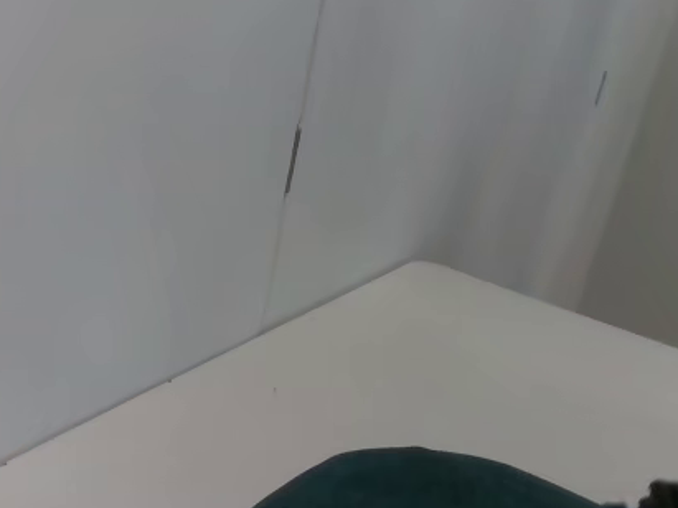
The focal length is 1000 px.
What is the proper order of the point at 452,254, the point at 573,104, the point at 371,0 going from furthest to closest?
the point at 573,104 > the point at 452,254 > the point at 371,0

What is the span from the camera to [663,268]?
63.16 inches

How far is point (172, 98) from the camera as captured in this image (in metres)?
0.485

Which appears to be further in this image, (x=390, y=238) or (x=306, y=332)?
(x=390, y=238)

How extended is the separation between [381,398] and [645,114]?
108.1cm

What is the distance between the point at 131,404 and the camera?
1.779 feet

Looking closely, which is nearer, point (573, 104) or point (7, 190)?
point (7, 190)

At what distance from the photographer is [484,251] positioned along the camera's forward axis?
1.050 meters

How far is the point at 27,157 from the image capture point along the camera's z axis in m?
0.411

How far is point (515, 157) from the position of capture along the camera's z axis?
102.8 centimetres

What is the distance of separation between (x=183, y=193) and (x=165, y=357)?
99mm

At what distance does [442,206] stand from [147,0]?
0.479 metres

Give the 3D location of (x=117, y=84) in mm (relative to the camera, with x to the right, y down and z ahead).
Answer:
(-97, -74, 447)

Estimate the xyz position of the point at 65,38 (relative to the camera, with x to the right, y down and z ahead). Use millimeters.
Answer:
(-110, -86, 409)

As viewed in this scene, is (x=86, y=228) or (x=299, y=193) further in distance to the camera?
(x=299, y=193)

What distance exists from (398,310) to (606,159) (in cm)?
77.3

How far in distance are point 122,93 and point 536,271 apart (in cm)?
93.0

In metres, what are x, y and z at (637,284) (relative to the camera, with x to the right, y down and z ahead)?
(0.476, 0.050, 1.629)

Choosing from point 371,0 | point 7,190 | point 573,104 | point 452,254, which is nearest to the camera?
point 7,190

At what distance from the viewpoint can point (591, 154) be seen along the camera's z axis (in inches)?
52.50

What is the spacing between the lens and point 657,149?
5.154ft

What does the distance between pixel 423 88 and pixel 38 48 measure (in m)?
0.398

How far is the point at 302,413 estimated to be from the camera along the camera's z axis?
23.09 inches
